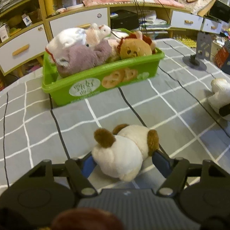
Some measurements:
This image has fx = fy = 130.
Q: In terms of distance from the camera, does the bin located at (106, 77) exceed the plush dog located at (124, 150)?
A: yes
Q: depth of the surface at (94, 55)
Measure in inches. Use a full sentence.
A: The camera is separated from the surface at (94, 55) by 9in.
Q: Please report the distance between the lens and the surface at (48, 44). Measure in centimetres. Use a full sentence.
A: Along the camera's viewing axis, the surface at (48, 44) is 23cm out.
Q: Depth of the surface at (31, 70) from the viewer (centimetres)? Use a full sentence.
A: The distance between the lens and the surface at (31, 70) is 81cm.
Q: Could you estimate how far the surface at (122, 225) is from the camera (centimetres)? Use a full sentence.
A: The camera is separated from the surface at (122, 225) by 4cm.
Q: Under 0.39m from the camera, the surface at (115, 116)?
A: yes
